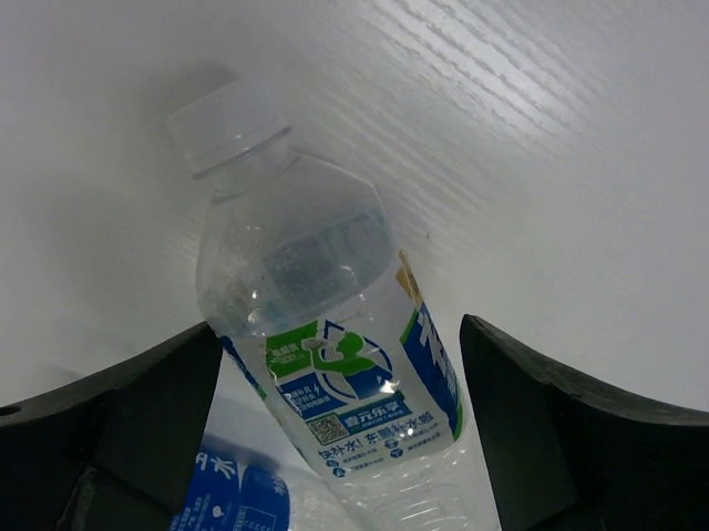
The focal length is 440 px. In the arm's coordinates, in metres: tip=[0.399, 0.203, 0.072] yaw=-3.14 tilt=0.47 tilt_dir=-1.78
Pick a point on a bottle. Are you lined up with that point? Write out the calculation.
Bottle: at (308, 295)
Where the gripper would land: (341, 325)
Error right in the image ≈ -0.010 m
Error up in the image ≈ 0.021 m
Image right, in the arm's axes = (cos(yaw), sin(yaw)) = (cos(-3.14), sin(-3.14)) = (-1.000, -0.002)
Image up, in the arm's axes = (-sin(yaw), cos(yaw)) = (0.002, -1.000)
Move = error right · image right + error up · image up = -0.010 · (-1.000, -0.002) + 0.021 · (0.002, -1.000) = (0.010, -0.021) m
New position = tip + move = (0.399, 0.203) + (0.010, -0.021) = (0.409, 0.182) m
Length of the move = √(0.010² + (-0.021)²) = 0.023 m
Lined up (within 0.02 m)? 0.023 ≥ 0.02, so no
